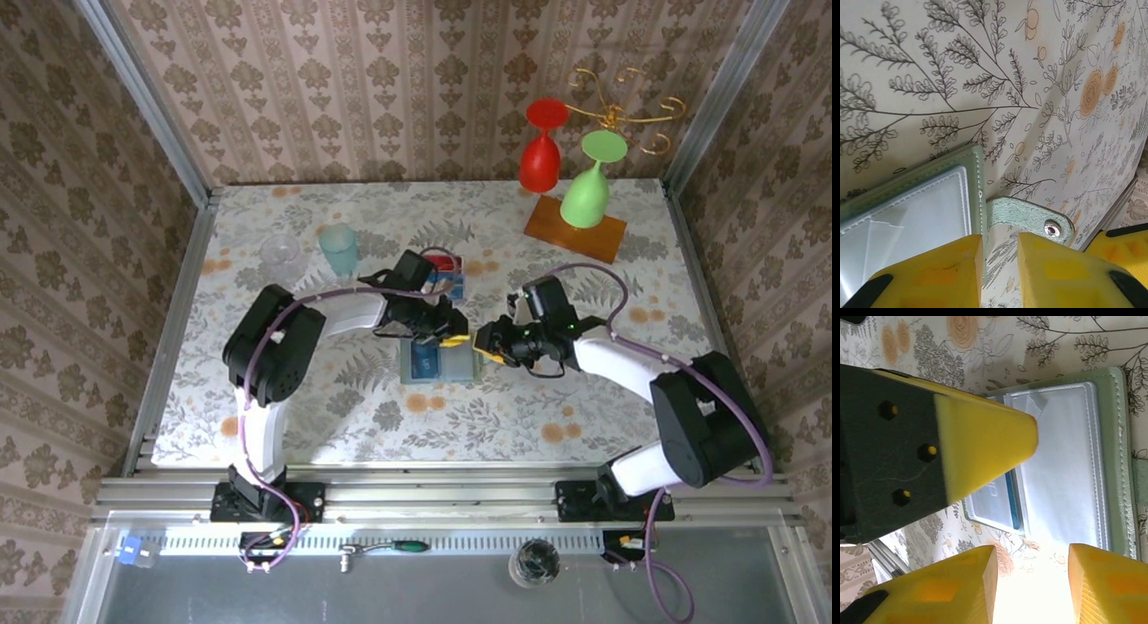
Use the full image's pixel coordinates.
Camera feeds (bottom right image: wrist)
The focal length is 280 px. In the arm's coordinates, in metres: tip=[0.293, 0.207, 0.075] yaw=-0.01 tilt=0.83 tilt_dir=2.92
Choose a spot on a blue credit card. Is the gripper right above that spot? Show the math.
Blue credit card: at (1013, 494)
Where the gripper would land: (1121, 502)
Offset right in the image: about -0.075 m
Offset up in the image: about -0.019 m (measured in the arm's xy plane; from this camera angle, the point appears above the landing spot)
Image right, in the arm's axes = (cos(yaw), sin(yaw)) = (cos(-0.01), sin(-0.01)) = (1.000, -0.010)
Image up, in the arm's axes = (-sin(yaw), cos(yaw)) = (0.010, 1.000)
Move = offset right * image right + offset up * image up = -0.075 * (1.000, -0.010) + (-0.019) * (0.010, 1.000) = (-0.075, -0.018) m
New position = tip + move = (0.293, 0.207) + (-0.075, -0.018) = (0.218, 0.189) m
Distance to move = sqrt((-0.075)^2 + (-0.018)^2) = 0.077 m
Lined up (within 0.02 m)? 0.077 >= 0.02, so no
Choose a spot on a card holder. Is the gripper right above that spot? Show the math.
Card holder: at (1067, 451)
Where the gripper would land: (1121, 502)
Offset right in the image: about -0.031 m
Offset up in the image: about 0.020 m
Image right, in the arm's axes = (cos(yaw), sin(yaw)) = (cos(-0.01), sin(-0.01)) = (1.000, -0.010)
Image up, in the arm's axes = (-sin(yaw), cos(yaw)) = (0.010, 1.000)
Move = offset right * image right + offset up * image up = -0.031 * (1.000, -0.010) + 0.020 * (0.010, 1.000) = (-0.031, 0.020) m
New position = tip + move = (0.293, 0.207) + (-0.031, 0.020) = (0.262, 0.227) m
Distance to move = sqrt((-0.031)^2 + 0.020^2) = 0.037 m
Lined up (within 0.02 m)? 0.037 >= 0.02, so no
